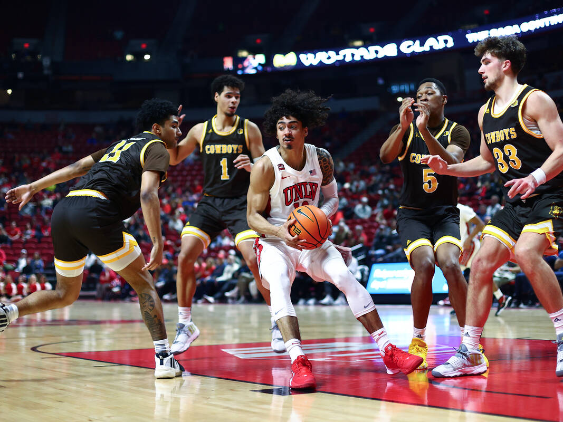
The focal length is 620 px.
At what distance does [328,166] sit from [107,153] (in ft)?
5.53

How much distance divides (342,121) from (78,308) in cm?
1776

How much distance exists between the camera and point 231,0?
34026 millimetres

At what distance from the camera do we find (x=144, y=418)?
3.03 m

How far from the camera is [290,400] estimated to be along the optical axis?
3.45 metres

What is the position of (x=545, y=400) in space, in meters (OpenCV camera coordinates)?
(1.38, 0.99, 3.23)

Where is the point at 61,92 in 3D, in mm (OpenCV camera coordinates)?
(-11108, -6022, 31663)

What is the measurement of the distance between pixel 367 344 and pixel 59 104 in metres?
28.9

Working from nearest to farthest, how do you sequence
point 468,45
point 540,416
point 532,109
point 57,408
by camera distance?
point 540,416
point 57,408
point 532,109
point 468,45

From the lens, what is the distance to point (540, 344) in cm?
586

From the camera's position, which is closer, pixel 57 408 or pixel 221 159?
pixel 57 408

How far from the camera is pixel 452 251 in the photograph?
4762 mm

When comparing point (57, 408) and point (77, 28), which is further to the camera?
point (77, 28)

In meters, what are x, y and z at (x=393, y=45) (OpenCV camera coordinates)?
(4.41, -6.54, 24.52)

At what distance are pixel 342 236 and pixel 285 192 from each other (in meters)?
10.9

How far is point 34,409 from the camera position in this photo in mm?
3313

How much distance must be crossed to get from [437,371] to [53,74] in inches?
1130

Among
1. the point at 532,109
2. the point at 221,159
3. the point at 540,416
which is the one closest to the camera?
the point at 540,416

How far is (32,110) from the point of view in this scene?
103 feet

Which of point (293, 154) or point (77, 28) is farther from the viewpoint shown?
point (77, 28)

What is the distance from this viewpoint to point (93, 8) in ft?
111

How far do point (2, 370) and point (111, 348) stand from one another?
4.89 ft

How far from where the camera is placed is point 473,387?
3691mm
